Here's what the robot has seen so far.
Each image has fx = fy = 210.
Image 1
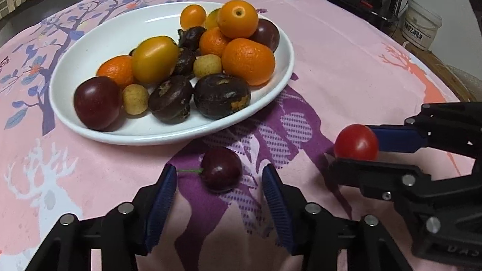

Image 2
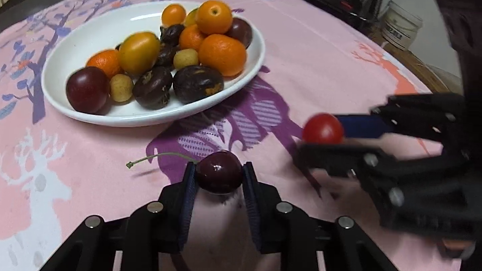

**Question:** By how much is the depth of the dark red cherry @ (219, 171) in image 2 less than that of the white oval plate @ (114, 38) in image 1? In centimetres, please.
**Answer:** 13.5 cm.

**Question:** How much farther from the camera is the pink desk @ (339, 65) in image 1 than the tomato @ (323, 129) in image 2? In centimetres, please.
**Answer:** 10.3 cm.

